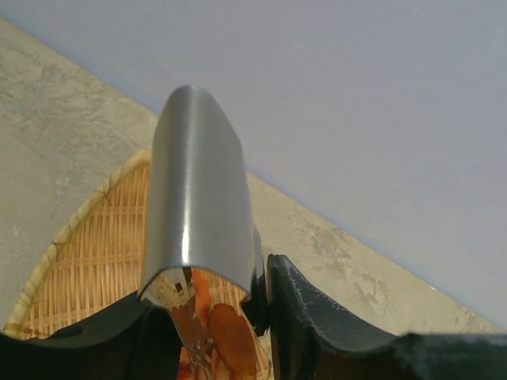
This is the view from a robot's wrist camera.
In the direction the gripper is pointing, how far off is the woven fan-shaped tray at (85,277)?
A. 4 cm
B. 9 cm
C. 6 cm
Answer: C
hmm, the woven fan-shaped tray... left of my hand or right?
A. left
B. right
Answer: A
